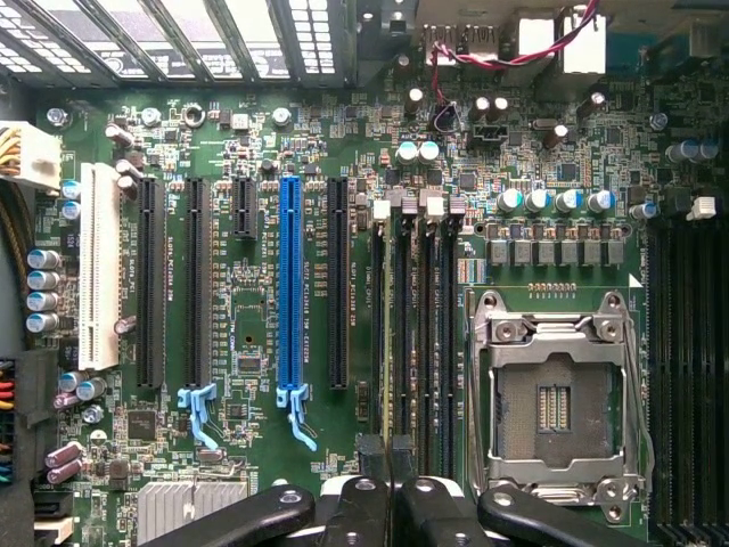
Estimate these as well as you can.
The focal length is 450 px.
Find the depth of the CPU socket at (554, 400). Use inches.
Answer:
8 in or so.
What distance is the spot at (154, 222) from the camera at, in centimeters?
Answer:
Close to 19 cm.
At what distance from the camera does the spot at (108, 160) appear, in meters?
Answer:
Somewhere near 0.20 m.
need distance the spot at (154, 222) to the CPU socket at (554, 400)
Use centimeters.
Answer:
~19 cm
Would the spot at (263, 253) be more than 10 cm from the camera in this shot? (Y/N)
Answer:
Y.
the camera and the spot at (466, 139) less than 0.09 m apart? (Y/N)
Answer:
N.
